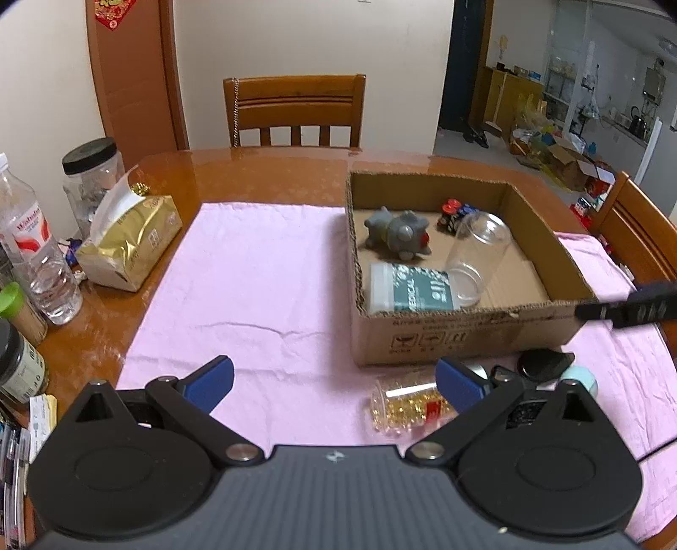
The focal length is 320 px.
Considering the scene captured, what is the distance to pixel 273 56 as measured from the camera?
155.6cm

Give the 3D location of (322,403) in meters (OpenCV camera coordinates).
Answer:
(-0.010, 0.099, 0.249)

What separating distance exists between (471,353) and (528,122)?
3.729 meters

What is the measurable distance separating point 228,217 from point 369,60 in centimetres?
175.9

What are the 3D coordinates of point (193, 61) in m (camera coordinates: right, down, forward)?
(-0.929, -1.457, 1.529)

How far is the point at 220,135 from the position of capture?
194.6 centimetres

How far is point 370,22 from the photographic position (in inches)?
54.66

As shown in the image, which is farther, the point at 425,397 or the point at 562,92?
the point at 562,92

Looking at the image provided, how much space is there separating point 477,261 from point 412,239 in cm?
8.6

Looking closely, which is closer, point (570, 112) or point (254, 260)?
point (254, 260)

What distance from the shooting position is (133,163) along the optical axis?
1367 millimetres

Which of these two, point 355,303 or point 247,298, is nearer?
point 355,303

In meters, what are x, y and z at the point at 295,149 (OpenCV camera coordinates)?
(-0.082, -0.278, 0.609)

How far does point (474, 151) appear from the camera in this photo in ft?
8.849

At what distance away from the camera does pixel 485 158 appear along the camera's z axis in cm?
258.3

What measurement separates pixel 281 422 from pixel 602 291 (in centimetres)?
46.9

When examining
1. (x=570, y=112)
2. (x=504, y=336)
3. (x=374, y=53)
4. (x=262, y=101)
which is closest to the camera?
(x=504, y=336)

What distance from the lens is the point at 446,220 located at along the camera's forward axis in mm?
391

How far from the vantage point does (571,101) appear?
2.413 meters

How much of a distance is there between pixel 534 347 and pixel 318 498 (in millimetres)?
307

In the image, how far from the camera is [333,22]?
1.393 m

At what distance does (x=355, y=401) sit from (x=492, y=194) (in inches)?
14.05

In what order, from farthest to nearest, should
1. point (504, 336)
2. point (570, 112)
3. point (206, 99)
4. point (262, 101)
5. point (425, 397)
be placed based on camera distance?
1. point (570, 112)
2. point (206, 99)
3. point (262, 101)
4. point (504, 336)
5. point (425, 397)
